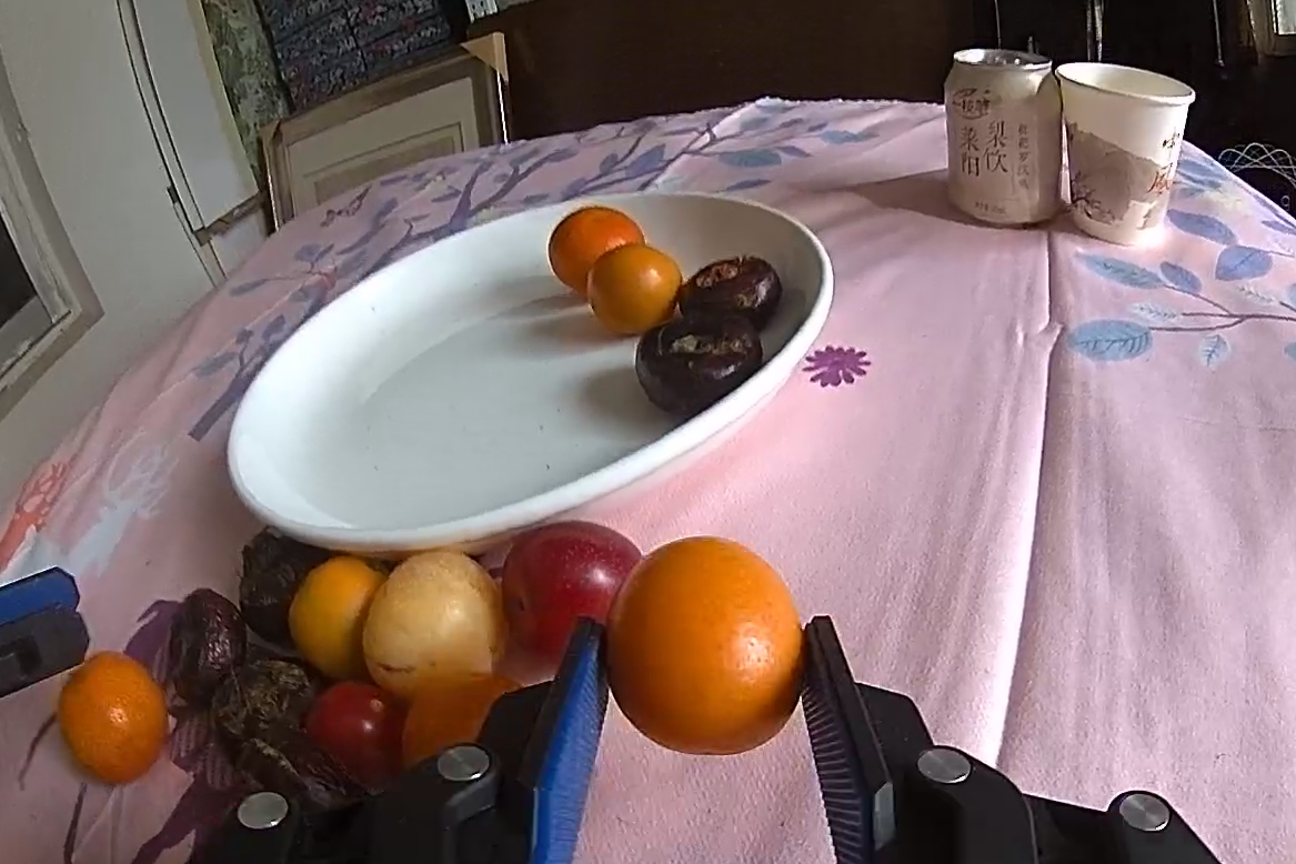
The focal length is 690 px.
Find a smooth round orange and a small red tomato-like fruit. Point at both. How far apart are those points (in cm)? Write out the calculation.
Smooth round orange: at (704, 626), depth ≈ 10.8 cm
Small red tomato-like fruit: at (563, 571), depth ≈ 16.2 cm
Offset in the image plane ≈ 3.4 cm
Depth offset = 16.2 − 10.8 = 5.4 cm
Distance = √(offset in the image plane² + depth offset²) = √(3.4² + 5.4²) = 6.4 cm
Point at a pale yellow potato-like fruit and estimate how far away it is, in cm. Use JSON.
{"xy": [433, 621], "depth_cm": 15.7}
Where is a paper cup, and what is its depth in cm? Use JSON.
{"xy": [1124, 114], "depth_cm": 24.3}
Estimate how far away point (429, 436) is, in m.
0.257
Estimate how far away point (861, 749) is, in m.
0.081
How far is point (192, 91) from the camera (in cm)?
100.9
